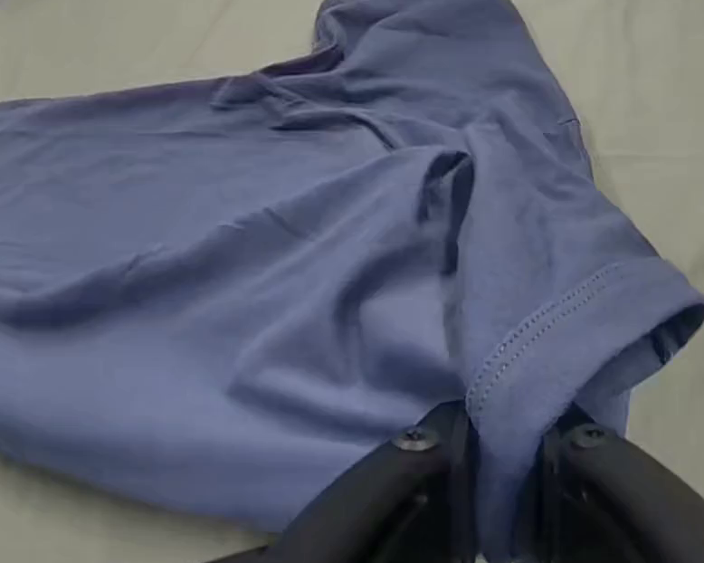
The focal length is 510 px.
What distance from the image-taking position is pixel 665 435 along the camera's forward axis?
20.8cm

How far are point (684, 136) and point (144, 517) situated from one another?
396 mm

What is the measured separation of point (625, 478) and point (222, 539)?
0.22 metres

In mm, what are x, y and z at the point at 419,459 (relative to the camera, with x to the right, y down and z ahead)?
(10, 30, 84)

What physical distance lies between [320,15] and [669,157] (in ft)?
0.94

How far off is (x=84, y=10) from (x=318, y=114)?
1.396ft

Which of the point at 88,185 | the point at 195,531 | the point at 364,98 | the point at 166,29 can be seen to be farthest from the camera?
the point at 166,29

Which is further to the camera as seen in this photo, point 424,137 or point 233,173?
point 233,173

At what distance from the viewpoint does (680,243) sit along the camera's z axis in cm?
24.3

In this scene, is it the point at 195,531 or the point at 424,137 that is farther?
the point at 424,137

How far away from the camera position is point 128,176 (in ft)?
1.15

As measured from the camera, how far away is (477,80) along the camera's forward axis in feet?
1.00

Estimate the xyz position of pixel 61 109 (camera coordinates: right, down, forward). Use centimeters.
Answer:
(-26.8, -13.3, 40.8)

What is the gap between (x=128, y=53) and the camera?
450mm

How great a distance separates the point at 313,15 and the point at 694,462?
0.43 m

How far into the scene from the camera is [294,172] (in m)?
0.32

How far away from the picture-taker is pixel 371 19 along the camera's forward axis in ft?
1.14

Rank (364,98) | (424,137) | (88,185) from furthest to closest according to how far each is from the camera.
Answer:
1. (88,185)
2. (364,98)
3. (424,137)

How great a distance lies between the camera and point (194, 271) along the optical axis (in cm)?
26.7

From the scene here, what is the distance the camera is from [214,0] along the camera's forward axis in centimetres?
45.9

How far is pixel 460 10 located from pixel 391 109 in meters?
0.10

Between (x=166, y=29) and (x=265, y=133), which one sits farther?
(x=166, y=29)

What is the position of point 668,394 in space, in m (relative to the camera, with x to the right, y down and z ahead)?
(0.148, 0.061, 0.215)
